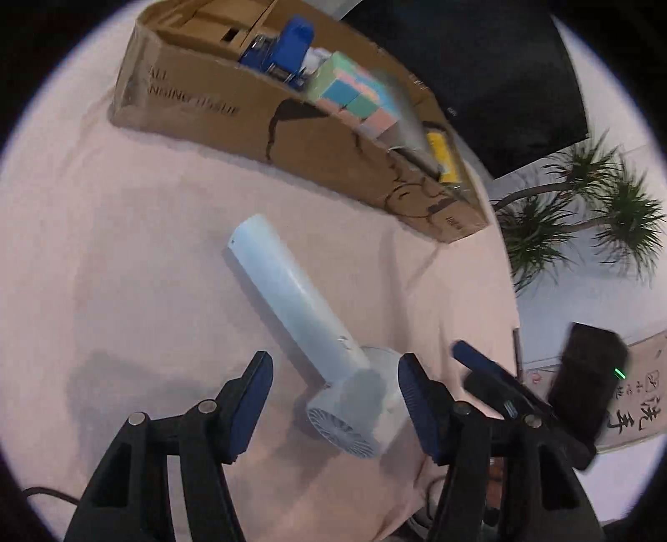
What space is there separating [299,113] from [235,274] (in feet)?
0.382

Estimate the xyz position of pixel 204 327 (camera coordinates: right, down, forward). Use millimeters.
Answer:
(-73, 24, 130)

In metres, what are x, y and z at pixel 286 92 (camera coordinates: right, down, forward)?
(-0.030, -0.122, 0.127)

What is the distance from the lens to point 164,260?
0.401 ft

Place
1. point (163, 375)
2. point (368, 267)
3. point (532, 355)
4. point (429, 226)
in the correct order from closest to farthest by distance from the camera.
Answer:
point (163, 375), point (368, 267), point (429, 226), point (532, 355)

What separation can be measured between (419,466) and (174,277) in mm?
278

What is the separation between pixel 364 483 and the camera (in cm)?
16.4

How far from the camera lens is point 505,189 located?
119.0cm

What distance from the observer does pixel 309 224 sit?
206 mm

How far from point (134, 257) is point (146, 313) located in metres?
0.032

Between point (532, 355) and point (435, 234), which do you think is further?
point (532, 355)

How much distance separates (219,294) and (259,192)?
86mm

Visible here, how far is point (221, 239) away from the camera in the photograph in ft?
0.495

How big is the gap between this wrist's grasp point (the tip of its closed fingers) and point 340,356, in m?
0.015

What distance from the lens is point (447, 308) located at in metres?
0.324

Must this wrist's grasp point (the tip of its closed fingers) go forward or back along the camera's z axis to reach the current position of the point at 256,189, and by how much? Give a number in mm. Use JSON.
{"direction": "forward", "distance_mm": 49}

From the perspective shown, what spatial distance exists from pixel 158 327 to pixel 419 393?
0.128 meters

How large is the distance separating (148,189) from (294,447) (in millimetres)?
191

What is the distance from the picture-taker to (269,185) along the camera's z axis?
0.189m

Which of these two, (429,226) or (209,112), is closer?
(209,112)

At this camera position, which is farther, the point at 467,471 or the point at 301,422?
the point at 301,422

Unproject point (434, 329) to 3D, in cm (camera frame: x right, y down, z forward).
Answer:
(11.9, 5.4, 28.6)

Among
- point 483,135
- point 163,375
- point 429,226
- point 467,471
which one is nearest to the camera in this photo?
point 467,471

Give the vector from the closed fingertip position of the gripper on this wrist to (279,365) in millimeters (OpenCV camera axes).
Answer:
(-34, 17, 24)

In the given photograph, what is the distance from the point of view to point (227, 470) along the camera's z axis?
0.109m

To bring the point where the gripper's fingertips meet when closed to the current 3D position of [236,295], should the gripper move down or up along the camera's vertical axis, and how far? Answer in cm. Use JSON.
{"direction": "up", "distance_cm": 2.8}

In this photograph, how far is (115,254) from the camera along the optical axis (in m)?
0.101
